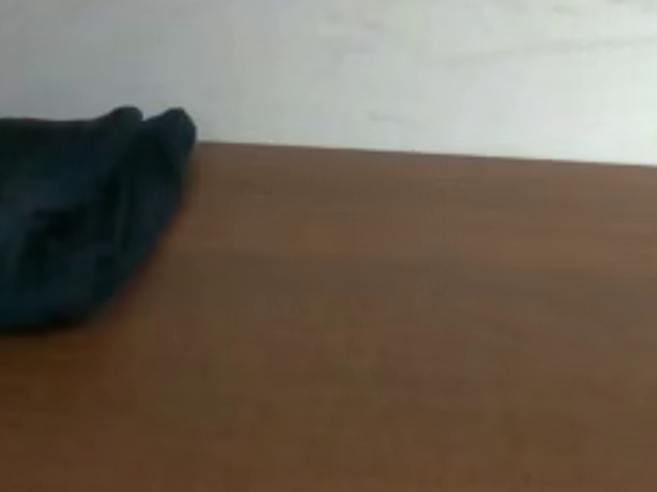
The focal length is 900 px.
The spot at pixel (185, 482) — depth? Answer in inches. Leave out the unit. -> 14.0
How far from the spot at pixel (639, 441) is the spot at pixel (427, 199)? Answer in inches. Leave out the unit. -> 9.6
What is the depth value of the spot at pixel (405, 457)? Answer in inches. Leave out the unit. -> 14.2
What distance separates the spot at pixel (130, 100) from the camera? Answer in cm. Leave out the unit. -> 65.4
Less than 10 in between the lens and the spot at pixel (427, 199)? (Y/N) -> N
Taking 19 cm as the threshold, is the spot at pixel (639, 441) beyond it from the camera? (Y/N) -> Y
